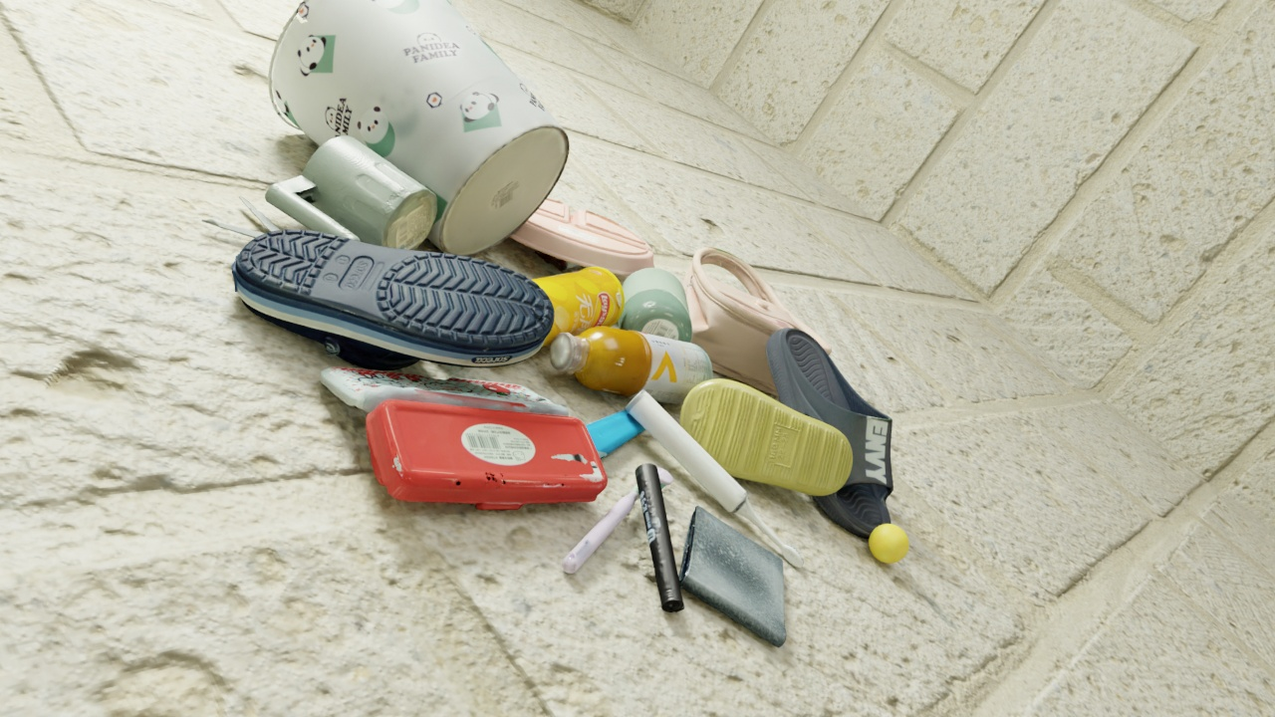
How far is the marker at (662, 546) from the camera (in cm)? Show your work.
Edges: (645, 463), (673, 612)
Actual span across the line of sight ~ 12.1 cm
Span in pixels = sqrt((673 - 645)**2 + (612 - 463)**2) = 152 px
Focal length ~ 910 px
Depth = focal length * actual span / span in pixels = 910 * 12.1 / 152 = 72.4 cm
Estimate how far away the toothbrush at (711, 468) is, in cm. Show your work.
Edges: (632, 397), (802, 567)
Actual span across the line of sight ~ 22.6 cm
Span in pixels = sqrt((802 - 632)**2 + (567 - 397)**2) = 240 px
Depth = focal length * actual span / span in pixels = 910 * 22.6 / 240 = 85.7 cm
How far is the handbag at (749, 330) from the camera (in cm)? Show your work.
Edges: (729, 253), (829, 352)
Actual span across the line of sight ~ 18.6 cm
Span in pixels = sqrt((829 - 729)**2 + (352 - 253)**2) = 141 px
Depth = focal length * actual span / span in pixels = 910 * 18.6 / 141 = 120.0 cm
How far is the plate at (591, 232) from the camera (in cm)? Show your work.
Edges: (527, 219), (654, 262)
Actual span across the line of sight ~ 16.9 cm
Span in pixels = sqrt((654 - 527)**2 + (262 - 219)**2) = 134 px
Depth = focal length * actual span / span in pixels = 910 * 16.9 / 134 = 114.8 cm
